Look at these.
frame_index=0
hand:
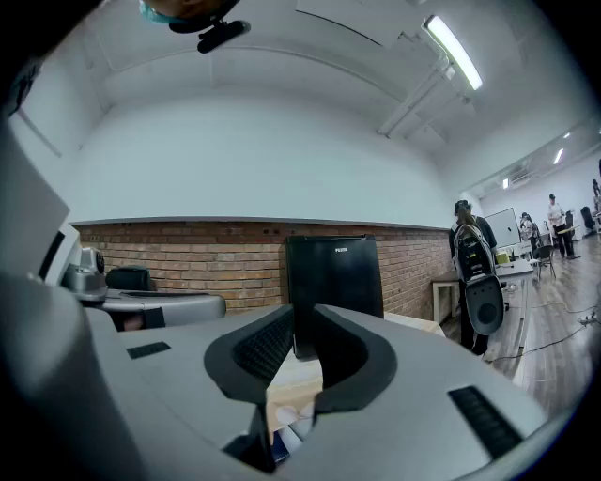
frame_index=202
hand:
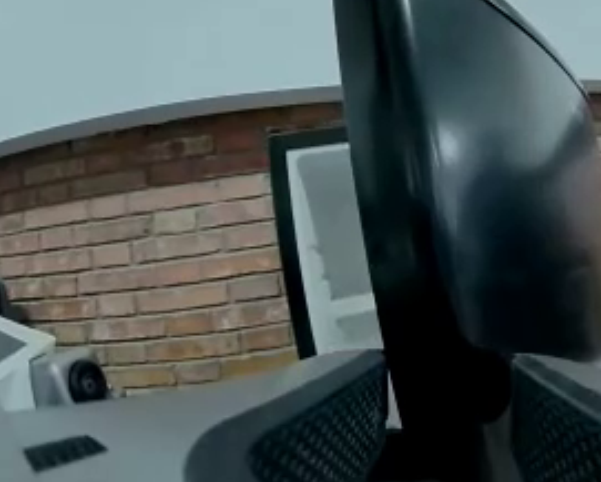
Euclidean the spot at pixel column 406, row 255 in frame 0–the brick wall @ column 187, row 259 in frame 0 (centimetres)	195.2
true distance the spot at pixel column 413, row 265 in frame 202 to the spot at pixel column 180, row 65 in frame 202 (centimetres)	80.3
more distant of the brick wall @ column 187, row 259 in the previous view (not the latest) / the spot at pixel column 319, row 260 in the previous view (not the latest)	brick wall @ column 187, row 259 in the previous view (not the latest)
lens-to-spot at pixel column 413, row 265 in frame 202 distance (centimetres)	9.9
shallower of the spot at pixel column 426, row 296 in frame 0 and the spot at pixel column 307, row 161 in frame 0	spot at pixel column 307, row 161 in frame 0
